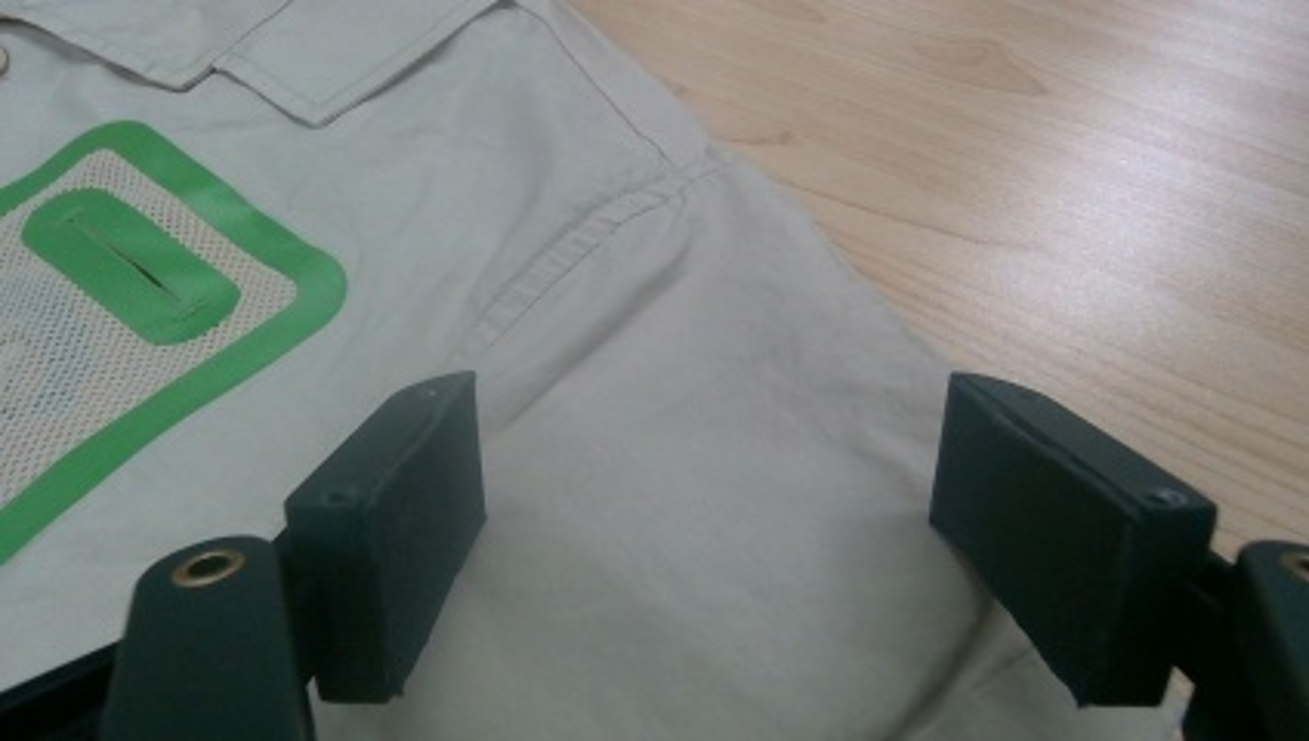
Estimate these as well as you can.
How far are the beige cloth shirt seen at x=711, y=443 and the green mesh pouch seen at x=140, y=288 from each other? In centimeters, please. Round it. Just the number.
12
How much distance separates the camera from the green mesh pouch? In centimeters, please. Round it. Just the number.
14
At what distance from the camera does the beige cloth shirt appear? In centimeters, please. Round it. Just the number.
12
